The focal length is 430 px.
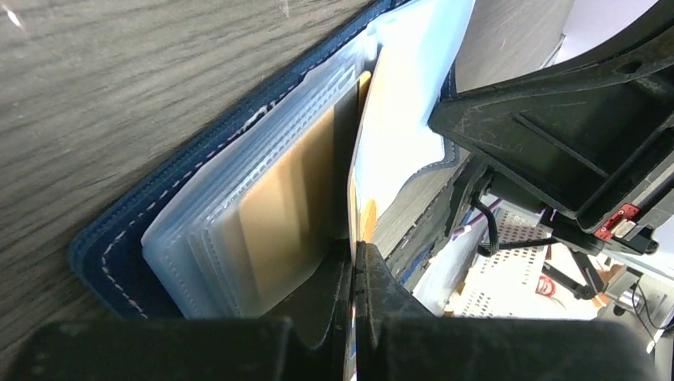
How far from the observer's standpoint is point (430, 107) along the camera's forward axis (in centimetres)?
18.7

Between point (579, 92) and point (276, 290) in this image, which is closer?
point (276, 290)

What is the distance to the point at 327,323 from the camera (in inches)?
2.97

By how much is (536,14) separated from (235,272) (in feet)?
1.12

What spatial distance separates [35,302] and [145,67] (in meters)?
0.04

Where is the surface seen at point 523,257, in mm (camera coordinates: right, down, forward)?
(337, 121, 759)

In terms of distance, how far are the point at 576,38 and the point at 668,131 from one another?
20.21 inches

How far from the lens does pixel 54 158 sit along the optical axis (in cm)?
6.3

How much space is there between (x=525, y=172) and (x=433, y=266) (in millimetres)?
244

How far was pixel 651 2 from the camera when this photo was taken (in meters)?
0.52

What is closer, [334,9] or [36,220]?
[36,220]

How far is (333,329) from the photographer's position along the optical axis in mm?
73

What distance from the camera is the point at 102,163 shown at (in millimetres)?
69

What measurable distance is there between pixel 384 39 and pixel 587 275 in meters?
1.04

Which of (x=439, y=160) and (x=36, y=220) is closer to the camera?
(x=36, y=220)

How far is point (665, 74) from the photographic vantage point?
0.16m

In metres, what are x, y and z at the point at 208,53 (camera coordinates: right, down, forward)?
(-0.023, -0.024, 0.078)

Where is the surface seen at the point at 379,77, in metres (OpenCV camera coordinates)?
(0.013, -0.035, 0.132)

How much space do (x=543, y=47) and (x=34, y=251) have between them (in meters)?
0.52

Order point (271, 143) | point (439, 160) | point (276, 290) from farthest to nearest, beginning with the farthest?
point (439, 160)
point (276, 290)
point (271, 143)

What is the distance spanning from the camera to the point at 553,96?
0.17 metres

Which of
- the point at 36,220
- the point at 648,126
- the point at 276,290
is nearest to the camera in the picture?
the point at 36,220

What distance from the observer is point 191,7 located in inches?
2.79
